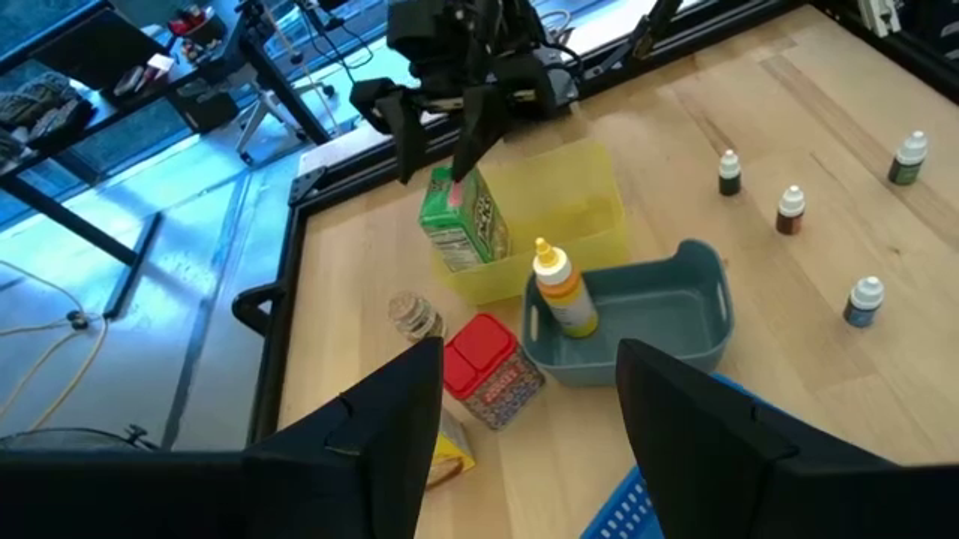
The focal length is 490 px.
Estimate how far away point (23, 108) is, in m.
2.010
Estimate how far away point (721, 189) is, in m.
0.462
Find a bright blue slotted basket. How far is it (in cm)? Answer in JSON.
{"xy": [618, 514], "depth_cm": 30.3}
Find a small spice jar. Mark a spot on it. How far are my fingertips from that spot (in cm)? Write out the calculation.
Where the fingertips would meet: pixel (529, 359), depth ≈ 11.0 cm
Small spice jar: pixel (417, 321), depth ≈ 46.5 cm
Ahead = object depth - fingertip depth = 46.5 - 11.0 = 35.5 cm
Right of the fingertips ≈ -7.4 cm
Down from the fingertips ≈ 2.5 cm
Total distance = √(ahead² + right² + down²) = √(35.5² + (-7.4)² + 2.5²) = 36.3 cm
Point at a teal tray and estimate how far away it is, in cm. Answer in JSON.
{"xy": [664, 304], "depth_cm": 42.1}
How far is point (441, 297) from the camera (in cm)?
53.2
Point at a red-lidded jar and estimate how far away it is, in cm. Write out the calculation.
Position in the image: (495, 381)
Opposite edges: (461, 399), (518, 342)
Apparent span = √((518 - 461)² + (399 - 342)²) = 81 px
Actual span ≈ 6.0 cm
Depth = focal length × actual span / apparent span = 490 × 6.0 / 81 = 36.3 cm
